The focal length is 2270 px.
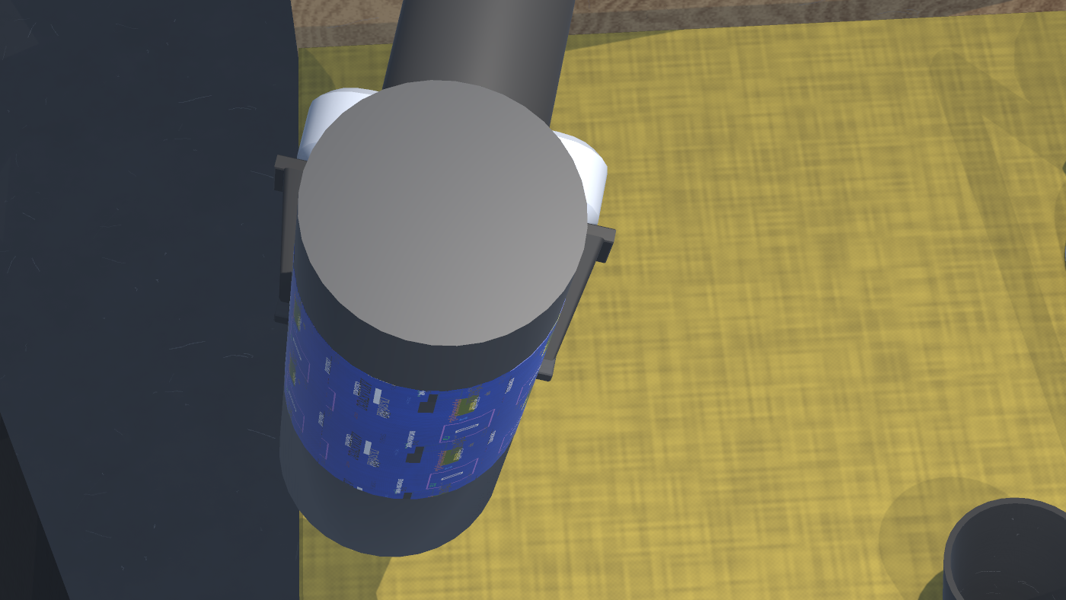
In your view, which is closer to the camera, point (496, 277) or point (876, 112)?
point (496, 277)

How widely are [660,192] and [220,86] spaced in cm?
108.0

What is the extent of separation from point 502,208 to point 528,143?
24 millimetres

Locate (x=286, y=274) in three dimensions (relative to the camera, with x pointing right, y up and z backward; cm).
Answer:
(-9.0, 0.9, -83.2)

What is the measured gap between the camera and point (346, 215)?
68.0cm

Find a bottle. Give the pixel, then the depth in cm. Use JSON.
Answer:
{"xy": [421, 308], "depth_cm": 67.2}

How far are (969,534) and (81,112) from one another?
137.2 centimetres

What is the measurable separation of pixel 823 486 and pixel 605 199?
0.206 metres

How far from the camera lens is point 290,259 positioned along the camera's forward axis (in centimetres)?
83.4

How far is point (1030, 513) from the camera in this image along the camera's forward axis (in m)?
1.017

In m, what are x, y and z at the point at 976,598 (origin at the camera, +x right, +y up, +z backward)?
(0.208, -0.140, -1.064)

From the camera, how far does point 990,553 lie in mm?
1040

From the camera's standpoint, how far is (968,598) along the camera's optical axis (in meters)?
1.061

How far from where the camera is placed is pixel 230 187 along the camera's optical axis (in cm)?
214.7

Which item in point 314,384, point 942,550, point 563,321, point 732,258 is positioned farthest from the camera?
point 732,258

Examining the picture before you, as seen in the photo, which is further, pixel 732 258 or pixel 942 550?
pixel 732 258

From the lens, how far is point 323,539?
1097mm

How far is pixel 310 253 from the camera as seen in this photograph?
0.674m
